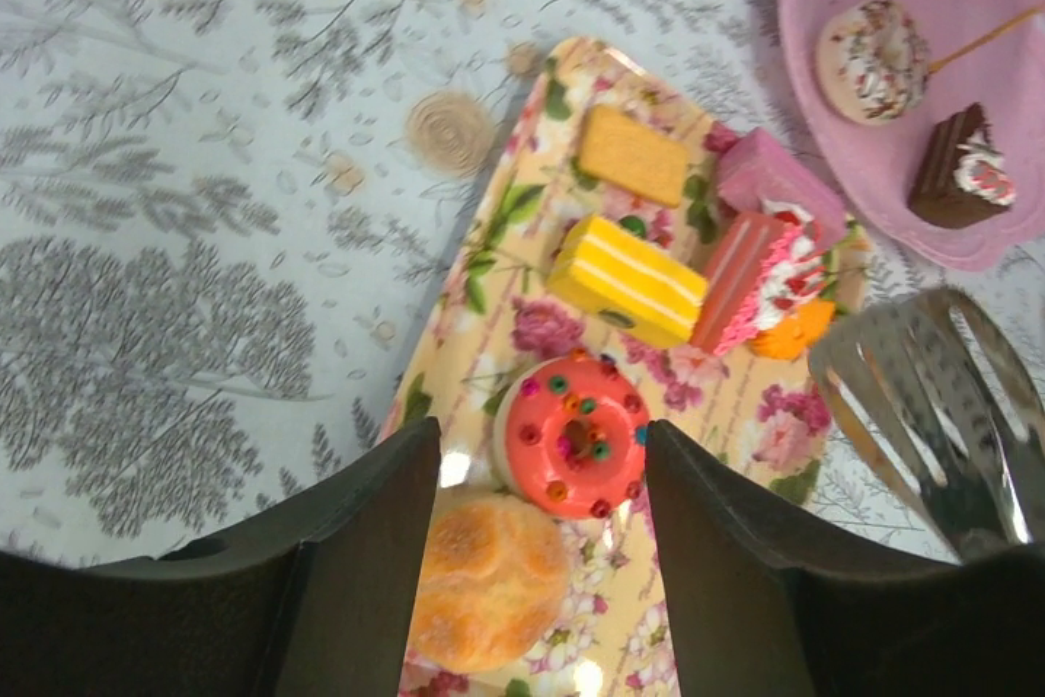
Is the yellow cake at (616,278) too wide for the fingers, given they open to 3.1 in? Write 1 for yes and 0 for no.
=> 0
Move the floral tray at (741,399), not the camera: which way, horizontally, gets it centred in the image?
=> left
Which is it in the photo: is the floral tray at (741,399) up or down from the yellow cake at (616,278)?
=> down
